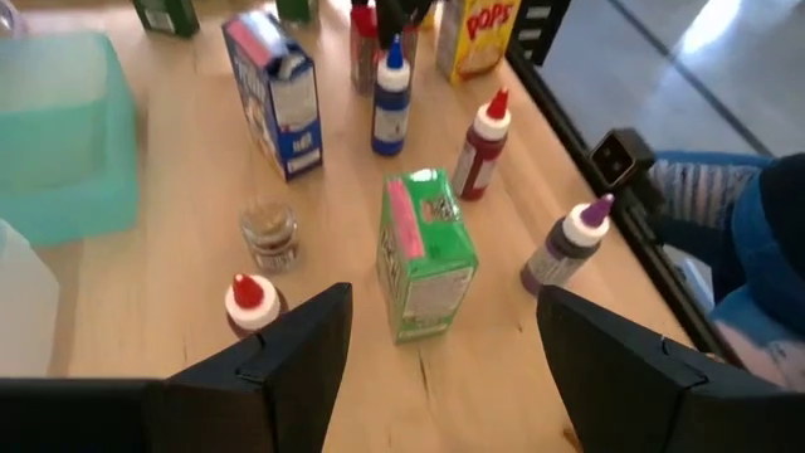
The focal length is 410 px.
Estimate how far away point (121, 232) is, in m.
0.34
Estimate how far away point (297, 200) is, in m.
0.38
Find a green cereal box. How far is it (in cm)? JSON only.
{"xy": [425, 252], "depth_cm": 22.0}
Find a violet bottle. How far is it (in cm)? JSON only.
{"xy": [566, 246], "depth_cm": 29.0}
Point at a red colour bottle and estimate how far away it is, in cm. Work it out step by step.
Position in the image: (483, 145)
Endpoints: (465, 136), (501, 150)
Size in the image = sqrt((501 - 465)**2 + (150 - 136)**2) = 39 px
Real size ~ 3.3 cm
Distance from the camera = focal length * real size / size in the image = 410 * 3.3 / 39 = 34.7 cm
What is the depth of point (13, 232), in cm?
26.3
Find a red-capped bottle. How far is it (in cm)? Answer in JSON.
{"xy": [252, 302], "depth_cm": 21.9}
